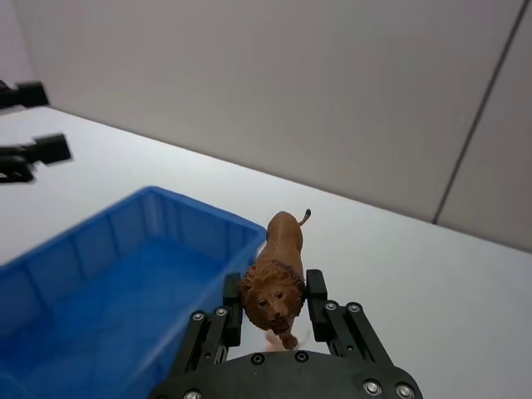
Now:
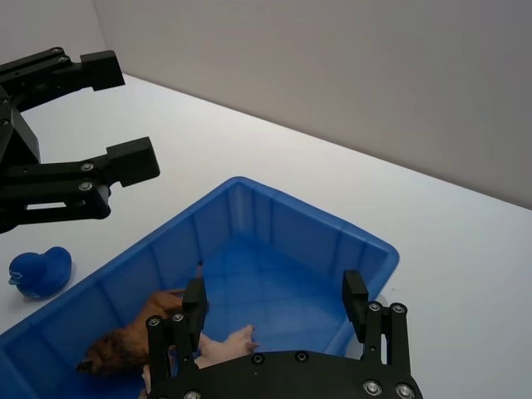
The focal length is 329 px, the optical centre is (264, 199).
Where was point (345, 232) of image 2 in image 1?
[231, 221]
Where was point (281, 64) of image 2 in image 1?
[194, 102]
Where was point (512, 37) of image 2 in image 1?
[350, 84]
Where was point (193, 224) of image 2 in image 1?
[110, 225]
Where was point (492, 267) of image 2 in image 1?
[351, 248]
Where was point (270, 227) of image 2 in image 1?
[178, 226]
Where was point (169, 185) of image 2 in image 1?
[94, 203]
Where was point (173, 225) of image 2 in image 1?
[92, 223]
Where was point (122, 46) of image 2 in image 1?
[50, 84]
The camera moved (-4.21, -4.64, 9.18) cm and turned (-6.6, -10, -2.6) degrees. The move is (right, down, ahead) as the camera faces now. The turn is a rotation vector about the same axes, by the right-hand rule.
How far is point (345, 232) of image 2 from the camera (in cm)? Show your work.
Same point in image 1: (231, 221)
Lens distortion: small
Corrected for the turn = (231, 221) rotated by (6.6, 10, 2.6) degrees = (289, 183)
Disparity in x = 289 - 345 = -56 px
Pixels from centre = 289 - 264 = 25 px
Depth = (focal length * move right - pixels from centre * move ahead) / disparity = (329 * (-4.21) - 25 * 9.18) / (-56) = (-1385.09 - 229.5) / (-56) = -1614.59 / (-56) = 28.8 cm
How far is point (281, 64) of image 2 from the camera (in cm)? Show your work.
Same point in image 1: (194, 102)
Lens distortion: small
Corrected for the turn = (194, 102) rotated by (6.6, 10, 2.6) degrees = (256, 60)
Disparity in x = 256 - 281 = -25 px
Pixels from centre = 256 - 264 = -8 px
Depth = (focal length * move right - pixels from centre * move ahead) / disparity = (329 * (-4.21) - (-8) * 9.18) / (-25) = (-1385.09 - (-73.44)) / (-25) = -1311.65 / (-25) = 52.5 cm
